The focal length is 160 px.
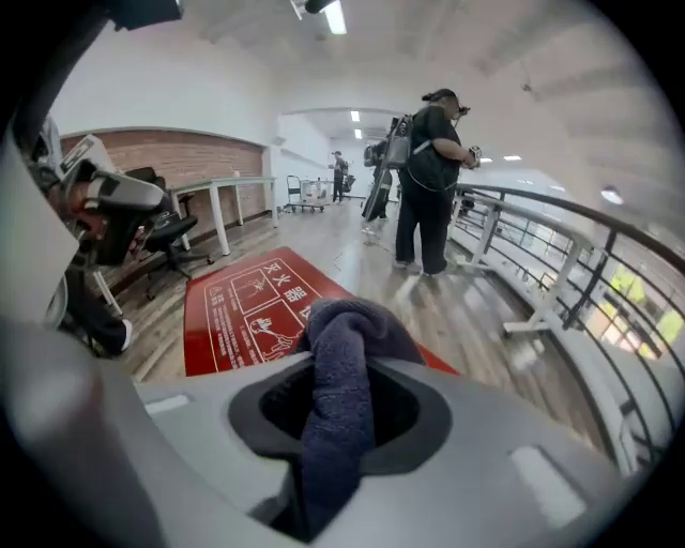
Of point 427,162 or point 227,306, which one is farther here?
point 427,162

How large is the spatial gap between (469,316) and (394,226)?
2.38 meters

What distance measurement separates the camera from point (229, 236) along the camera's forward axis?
205.4cm

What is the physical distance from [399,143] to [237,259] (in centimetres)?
168.0

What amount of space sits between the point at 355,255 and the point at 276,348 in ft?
5.15

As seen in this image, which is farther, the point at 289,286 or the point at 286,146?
the point at 286,146

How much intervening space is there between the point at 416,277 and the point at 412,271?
0.370 feet

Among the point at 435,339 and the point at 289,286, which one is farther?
the point at 435,339

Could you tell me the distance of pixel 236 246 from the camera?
171.3 cm

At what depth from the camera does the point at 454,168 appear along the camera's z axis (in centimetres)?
80.9

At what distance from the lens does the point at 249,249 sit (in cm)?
163.7

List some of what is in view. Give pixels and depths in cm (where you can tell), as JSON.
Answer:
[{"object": "cloth", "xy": [340, 369]}, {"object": "red box", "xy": [238, 311], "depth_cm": 16.2}, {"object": "standing person", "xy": [428, 183], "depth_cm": 90.2}, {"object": "metal railing", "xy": [557, 252]}]

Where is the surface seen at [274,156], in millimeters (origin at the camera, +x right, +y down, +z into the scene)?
(-1479, -2471, 2898)

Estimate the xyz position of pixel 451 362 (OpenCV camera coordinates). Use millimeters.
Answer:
(525, 442, 649)

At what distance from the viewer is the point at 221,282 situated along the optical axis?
0.675ft

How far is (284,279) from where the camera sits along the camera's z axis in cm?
21.3

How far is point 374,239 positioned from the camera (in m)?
2.19

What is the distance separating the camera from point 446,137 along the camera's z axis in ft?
2.28
